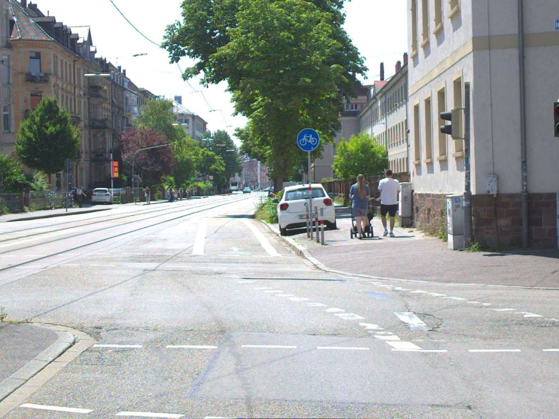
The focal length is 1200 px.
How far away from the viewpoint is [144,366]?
10158mm

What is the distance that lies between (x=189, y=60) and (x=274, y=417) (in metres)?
53.8

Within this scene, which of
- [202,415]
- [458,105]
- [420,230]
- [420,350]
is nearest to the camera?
[202,415]

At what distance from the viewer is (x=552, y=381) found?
31.4 ft

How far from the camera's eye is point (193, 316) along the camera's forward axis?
534 inches

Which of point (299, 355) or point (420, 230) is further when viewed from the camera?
point (420, 230)

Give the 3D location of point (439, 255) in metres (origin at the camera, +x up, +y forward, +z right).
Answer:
(-0.88, 23.24, 3.10)

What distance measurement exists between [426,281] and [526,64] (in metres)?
5.60

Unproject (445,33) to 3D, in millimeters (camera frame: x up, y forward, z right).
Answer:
(4148, 28402, 3935)

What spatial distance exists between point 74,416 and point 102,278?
11.2 m

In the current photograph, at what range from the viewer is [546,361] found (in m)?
10.6

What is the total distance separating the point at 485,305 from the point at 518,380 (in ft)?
18.0

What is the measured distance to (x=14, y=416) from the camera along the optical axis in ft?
26.0

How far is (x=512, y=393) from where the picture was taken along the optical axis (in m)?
9.10

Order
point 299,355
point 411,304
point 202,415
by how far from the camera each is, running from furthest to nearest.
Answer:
point 411,304 → point 299,355 → point 202,415

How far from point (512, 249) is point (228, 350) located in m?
12.8

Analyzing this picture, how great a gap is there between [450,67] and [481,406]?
20.0 m

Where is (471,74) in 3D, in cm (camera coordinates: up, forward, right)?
(278, 2484, 398)

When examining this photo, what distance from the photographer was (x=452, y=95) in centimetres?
2853

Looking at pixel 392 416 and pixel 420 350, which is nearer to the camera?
pixel 392 416

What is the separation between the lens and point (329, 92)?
170 feet

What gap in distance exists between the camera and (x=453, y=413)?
8.30 meters

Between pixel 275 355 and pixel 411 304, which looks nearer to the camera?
pixel 275 355
